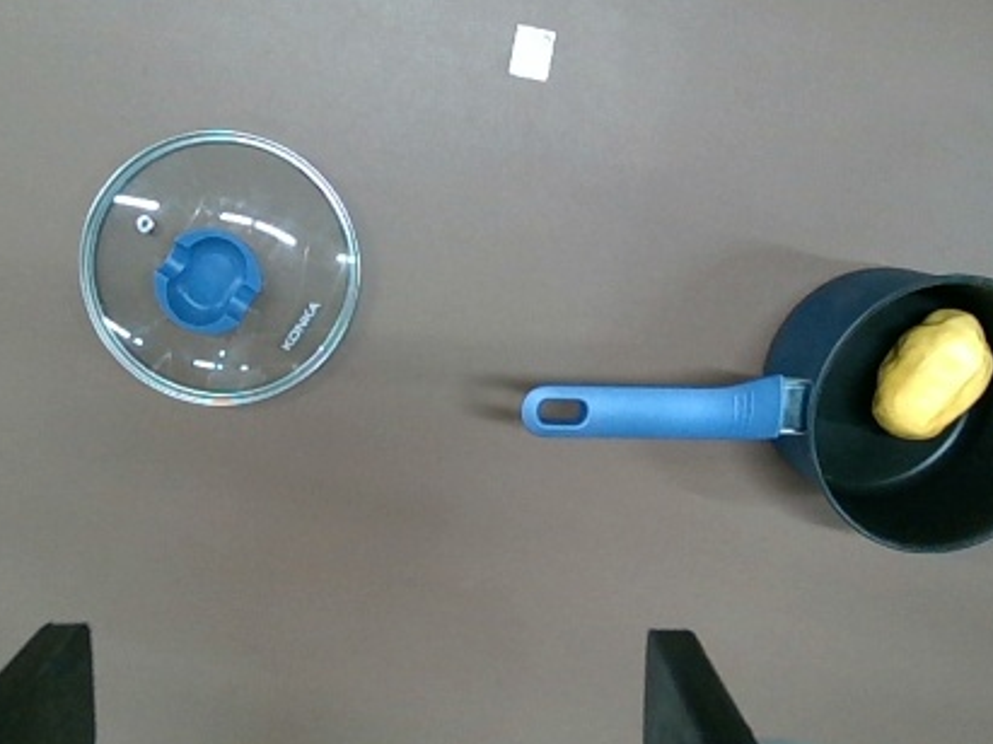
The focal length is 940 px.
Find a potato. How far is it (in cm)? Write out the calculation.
Position in the image: (931, 375)
Opposite edges: (881, 427), (982, 326)
Span in pixels = √((982 − 881)² + (427 − 326)²) = 143 px
True span ≈ 8.6 cm
Distance = focal length × true span / span in pixels = 940 × 8.6 / 143 = 56.5 cm
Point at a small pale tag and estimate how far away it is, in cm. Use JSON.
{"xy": [535, 51], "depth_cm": 57.8}
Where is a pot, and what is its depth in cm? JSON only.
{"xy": [945, 503], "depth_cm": 60.0}
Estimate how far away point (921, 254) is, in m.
0.617
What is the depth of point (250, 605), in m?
0.615
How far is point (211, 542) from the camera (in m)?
0.607
